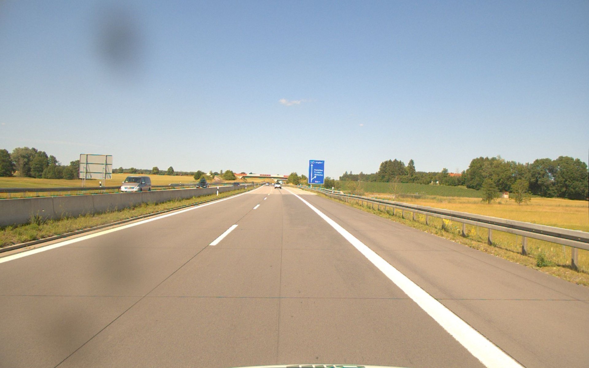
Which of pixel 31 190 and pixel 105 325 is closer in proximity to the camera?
pixel 105 325

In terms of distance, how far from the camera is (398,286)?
7.50 meters

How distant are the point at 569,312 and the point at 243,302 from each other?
4034 mm

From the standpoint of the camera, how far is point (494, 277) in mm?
8305

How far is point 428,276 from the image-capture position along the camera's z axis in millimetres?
8286

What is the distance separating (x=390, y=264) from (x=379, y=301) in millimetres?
3049

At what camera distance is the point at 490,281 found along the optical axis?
8.00 meters

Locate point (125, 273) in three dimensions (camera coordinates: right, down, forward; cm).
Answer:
(-292, 147, 832)

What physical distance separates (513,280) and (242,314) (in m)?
4.67

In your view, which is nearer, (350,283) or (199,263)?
(350,283)

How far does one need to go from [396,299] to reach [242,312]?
2.14 metres

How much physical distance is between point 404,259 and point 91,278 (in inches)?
235

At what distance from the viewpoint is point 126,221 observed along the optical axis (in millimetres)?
19730

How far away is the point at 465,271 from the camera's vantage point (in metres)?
8.83

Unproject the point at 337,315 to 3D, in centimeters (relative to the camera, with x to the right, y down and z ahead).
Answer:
(45, 151, 587)

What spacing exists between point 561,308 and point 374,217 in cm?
1666

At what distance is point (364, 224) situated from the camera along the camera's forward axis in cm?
1906

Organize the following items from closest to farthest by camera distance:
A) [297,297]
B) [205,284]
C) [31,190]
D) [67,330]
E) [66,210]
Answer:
[67,330] → [297,297] → [205,284] → [66,210] → [31,190]

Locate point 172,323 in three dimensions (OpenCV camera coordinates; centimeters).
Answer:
(-138, 149, 539)

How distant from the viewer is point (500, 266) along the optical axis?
31.1 feet

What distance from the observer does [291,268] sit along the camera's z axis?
8.91 m

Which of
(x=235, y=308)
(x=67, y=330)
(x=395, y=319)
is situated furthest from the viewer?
(x=235, y=308)

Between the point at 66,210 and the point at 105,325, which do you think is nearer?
the point at 105,325
